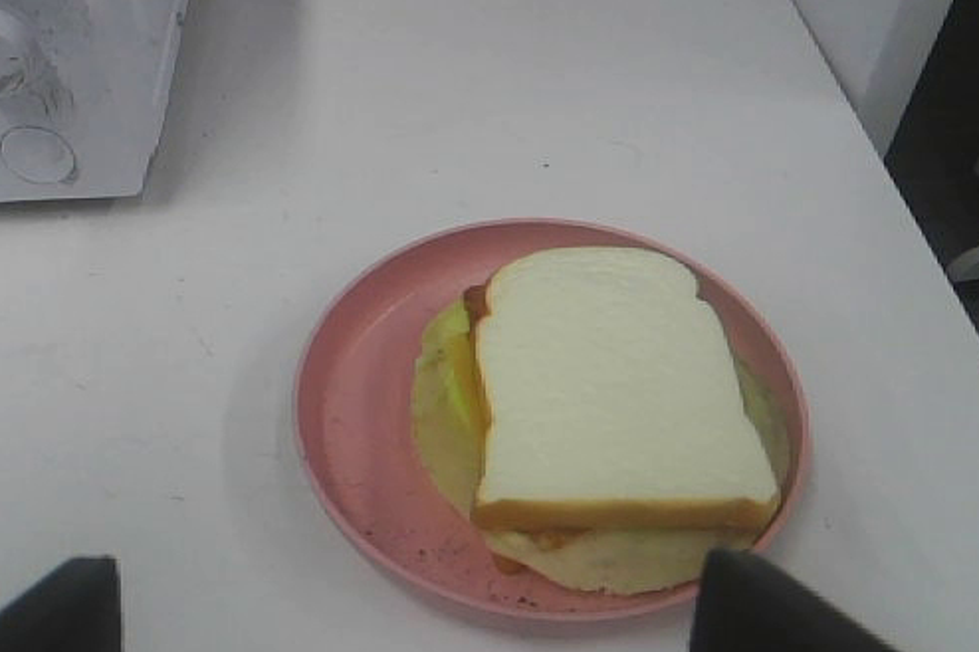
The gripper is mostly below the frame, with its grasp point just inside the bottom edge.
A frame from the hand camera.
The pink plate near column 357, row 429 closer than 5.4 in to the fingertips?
Nope
